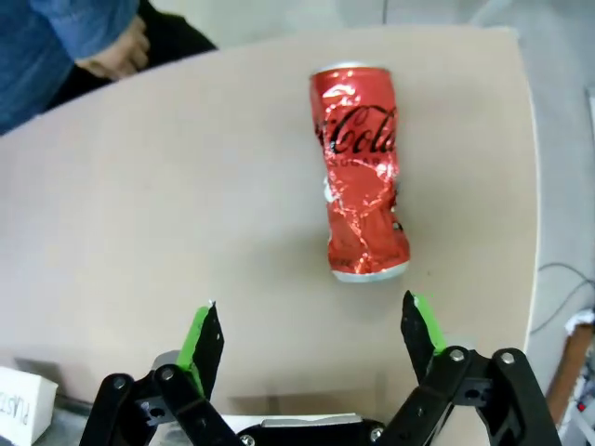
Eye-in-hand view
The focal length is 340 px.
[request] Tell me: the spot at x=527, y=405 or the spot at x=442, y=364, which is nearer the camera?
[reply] The spot at x=527, y=405 is closest.
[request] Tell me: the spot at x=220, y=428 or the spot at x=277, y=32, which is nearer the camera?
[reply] The spot at x=220, y=428 is closest.
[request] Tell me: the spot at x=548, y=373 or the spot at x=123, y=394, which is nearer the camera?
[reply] The spot at x=123, y=394 is closest.
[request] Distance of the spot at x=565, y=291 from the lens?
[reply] Somewhere near 36.5 inches.
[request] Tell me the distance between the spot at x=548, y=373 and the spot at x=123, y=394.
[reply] About 58.7 inches apart.
